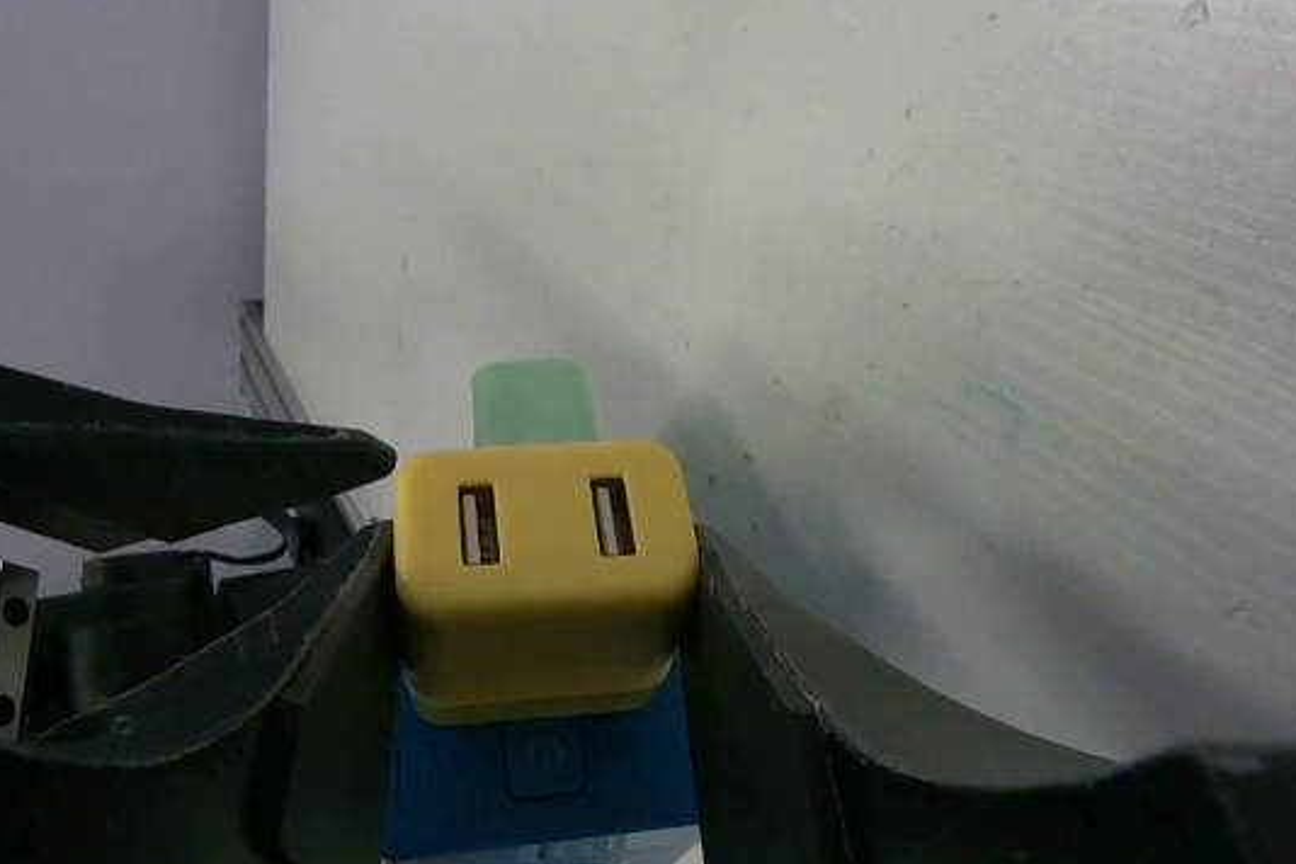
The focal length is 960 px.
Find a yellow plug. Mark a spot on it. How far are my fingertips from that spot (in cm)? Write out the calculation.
Where the fingertips would meet: pixel (544, 550), depth ≈ 14.9 cm
Yellow plug: pixel (547, 559), depth ≈ 12.4 cm
Ahead = object depth − fingertip depth = 12.4 − 14.9 = -2.5 cm
Right of the fingertips ≈ 0.1 cm
Down from the fingertips ≈ -0.2 cm
Distance = √(ahead² + right² + down²) = √((-2.5)² + 0.1² + (-0.2)²) = 2.5 cm
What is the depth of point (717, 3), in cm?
20.8
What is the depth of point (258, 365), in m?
0.657
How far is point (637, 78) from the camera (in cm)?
23.8
